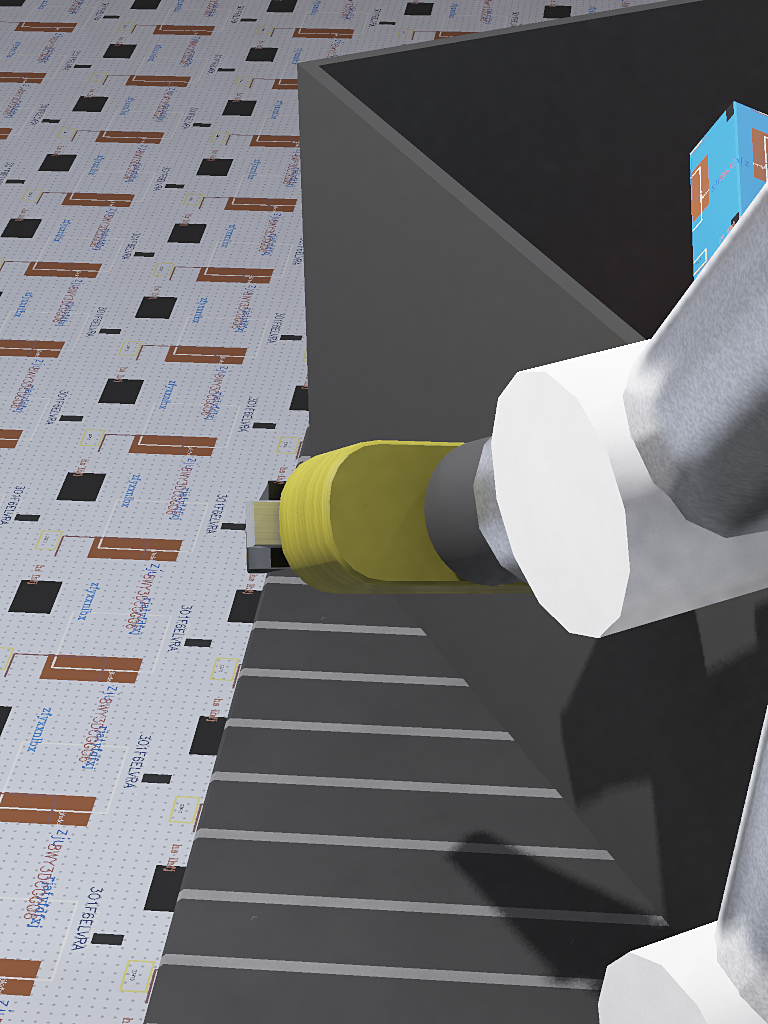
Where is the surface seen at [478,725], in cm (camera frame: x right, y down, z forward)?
(3.9, 8.9, 104.6)

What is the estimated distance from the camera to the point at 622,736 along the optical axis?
3.069 feet

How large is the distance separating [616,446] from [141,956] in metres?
1.286

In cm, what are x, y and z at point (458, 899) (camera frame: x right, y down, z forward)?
(2.8, 14.7, 95.0)

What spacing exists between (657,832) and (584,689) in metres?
0.065

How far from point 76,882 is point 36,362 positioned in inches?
35.32

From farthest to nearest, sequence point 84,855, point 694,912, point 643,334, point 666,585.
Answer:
point 84,855 > point 643,334 > point 694,912 > point 666,585

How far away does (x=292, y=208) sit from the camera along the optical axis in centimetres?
306.2

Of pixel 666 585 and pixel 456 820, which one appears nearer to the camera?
pixel 666 585

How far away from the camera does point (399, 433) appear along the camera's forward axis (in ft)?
3.546

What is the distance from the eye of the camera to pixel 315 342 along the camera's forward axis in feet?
3.790

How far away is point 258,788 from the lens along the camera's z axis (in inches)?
39.81

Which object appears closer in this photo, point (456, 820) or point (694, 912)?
point (694, 912)

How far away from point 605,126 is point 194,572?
1.229 metres

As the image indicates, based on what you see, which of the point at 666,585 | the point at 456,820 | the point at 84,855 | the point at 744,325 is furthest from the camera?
the point at 84,855

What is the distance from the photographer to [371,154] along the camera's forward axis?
1.040 m

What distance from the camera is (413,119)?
3.695 ft

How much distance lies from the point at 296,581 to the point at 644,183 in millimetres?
254

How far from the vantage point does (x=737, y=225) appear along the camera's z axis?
1.971 feet

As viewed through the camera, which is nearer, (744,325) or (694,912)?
(744,325)

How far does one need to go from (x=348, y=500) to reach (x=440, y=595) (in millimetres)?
290

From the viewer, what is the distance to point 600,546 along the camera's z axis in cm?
68.0

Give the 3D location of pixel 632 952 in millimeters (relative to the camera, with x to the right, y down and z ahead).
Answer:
(66, 117, 668)
